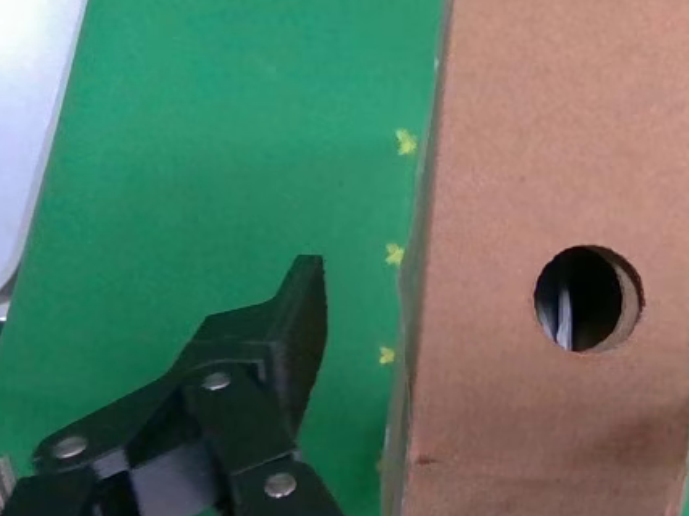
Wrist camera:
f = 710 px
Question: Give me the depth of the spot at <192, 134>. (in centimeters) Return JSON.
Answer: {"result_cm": 38.7}

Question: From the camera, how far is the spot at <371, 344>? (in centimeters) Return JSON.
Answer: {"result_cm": 36.2}

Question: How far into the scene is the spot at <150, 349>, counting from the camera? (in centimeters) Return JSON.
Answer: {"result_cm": 37.8}

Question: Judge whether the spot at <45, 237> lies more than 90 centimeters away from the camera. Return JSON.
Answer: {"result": false}

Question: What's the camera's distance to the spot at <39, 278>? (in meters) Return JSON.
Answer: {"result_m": 0.392}

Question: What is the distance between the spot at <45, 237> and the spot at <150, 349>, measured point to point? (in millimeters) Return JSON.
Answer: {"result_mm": 80}

